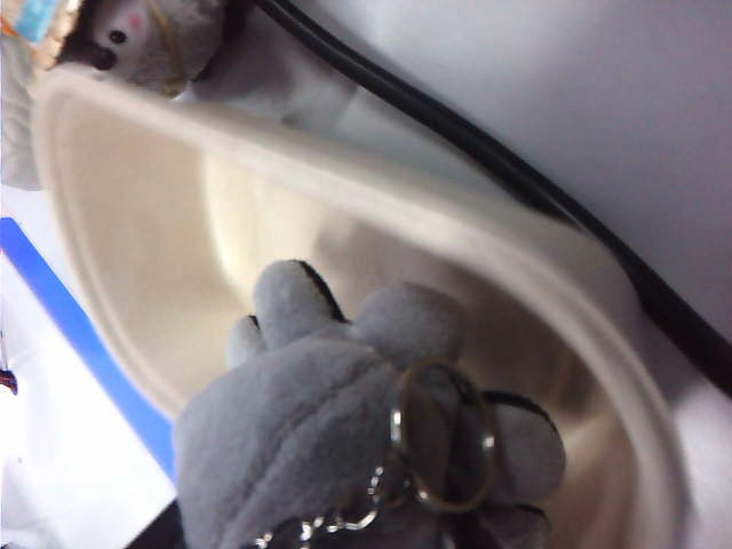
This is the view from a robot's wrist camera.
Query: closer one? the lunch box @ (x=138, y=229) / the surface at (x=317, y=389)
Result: the surface at (x=317, y=389)
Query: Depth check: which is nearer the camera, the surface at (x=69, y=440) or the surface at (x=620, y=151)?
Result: the surface at (x=620, y=151)
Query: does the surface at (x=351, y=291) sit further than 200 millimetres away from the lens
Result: no
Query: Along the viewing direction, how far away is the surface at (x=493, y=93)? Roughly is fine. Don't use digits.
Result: one hundred thirty-four millimetres
